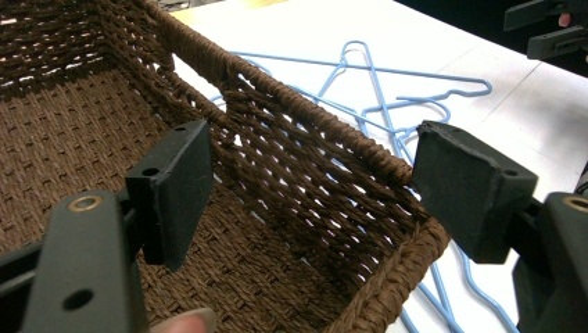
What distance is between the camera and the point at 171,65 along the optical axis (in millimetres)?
249

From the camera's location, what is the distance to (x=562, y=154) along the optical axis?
337 millimetres

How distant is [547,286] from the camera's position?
0.213 feet

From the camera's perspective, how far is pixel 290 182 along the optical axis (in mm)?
186

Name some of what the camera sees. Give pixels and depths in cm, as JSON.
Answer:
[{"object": "woven wall", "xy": [312, 167], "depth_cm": 16.7}]

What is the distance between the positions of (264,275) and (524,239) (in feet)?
0.536

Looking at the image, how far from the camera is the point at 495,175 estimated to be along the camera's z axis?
73 mm

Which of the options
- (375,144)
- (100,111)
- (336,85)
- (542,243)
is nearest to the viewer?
(542,243)

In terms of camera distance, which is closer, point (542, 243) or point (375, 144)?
point (542, 243)

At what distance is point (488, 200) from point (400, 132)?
270 millimetres

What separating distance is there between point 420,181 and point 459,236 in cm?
2.4

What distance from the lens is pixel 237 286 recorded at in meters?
0.198

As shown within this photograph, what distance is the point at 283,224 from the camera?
22.4cm

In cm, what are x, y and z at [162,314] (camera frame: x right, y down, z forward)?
(-8.0, 9.0, 18.2)

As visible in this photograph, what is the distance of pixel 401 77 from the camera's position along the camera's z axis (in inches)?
16.29

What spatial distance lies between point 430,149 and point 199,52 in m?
0.163

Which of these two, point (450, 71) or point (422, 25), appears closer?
point (450, 71)

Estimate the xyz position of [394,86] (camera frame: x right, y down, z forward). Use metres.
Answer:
(0.132, -0.105, 0.395)
